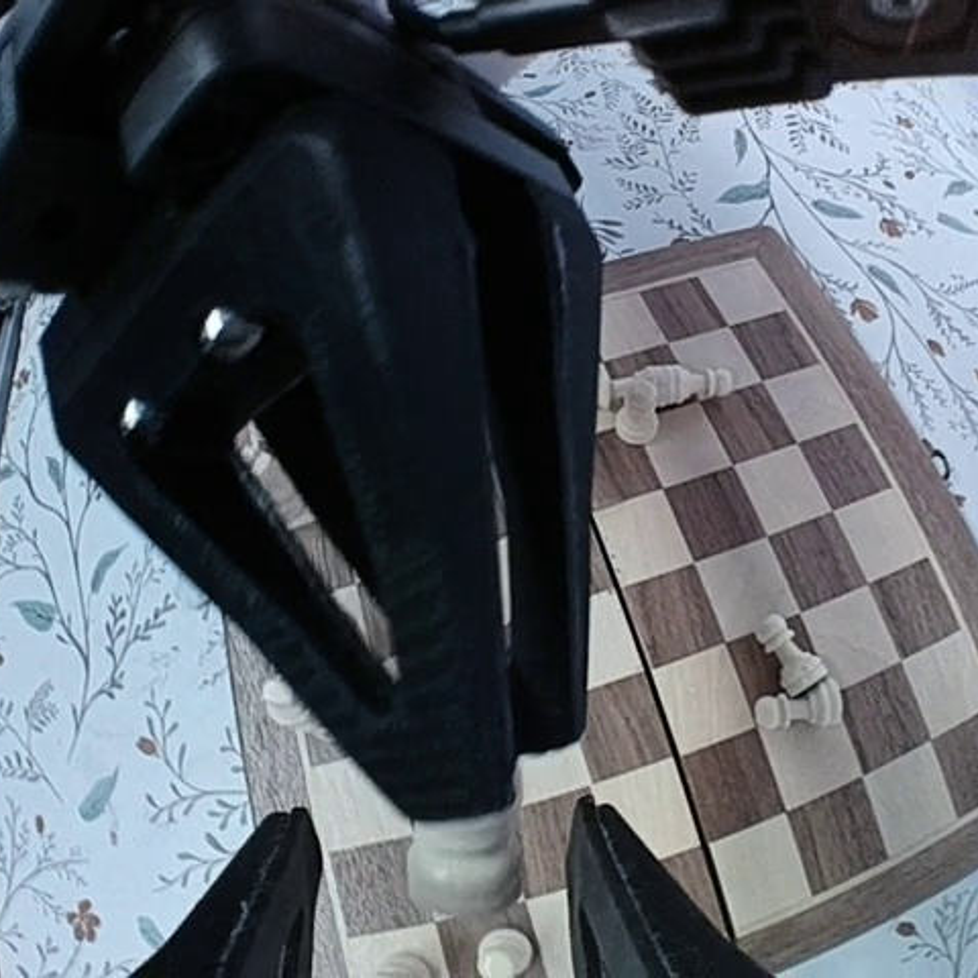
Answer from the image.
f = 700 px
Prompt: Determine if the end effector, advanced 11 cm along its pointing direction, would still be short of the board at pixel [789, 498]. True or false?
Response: true

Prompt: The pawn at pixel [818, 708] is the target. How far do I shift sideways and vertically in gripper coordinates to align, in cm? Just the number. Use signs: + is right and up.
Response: (+12.1, -5.5)

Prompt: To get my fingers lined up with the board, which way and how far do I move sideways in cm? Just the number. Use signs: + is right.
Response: +13.3

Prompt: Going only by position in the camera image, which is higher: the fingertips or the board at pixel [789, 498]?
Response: the board at pixel [789, 498]

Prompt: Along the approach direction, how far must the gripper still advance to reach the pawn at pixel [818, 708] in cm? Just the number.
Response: 7.6

